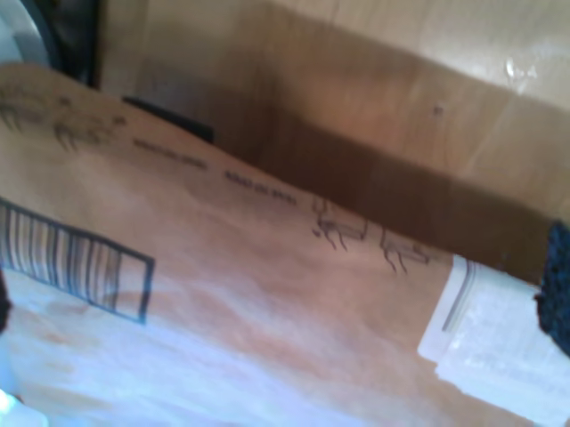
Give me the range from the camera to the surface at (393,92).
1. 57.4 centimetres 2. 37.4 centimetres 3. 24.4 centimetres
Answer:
3.
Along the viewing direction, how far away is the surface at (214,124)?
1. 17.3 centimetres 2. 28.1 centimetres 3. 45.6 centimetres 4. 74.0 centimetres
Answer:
2.
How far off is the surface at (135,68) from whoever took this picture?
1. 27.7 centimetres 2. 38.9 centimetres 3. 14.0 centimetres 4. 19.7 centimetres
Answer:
1.
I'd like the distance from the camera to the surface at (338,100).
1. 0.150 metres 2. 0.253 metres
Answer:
2.
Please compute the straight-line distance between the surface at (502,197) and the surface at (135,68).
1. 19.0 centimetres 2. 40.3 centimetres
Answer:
1.
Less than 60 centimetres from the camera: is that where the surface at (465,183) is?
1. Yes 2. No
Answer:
1.
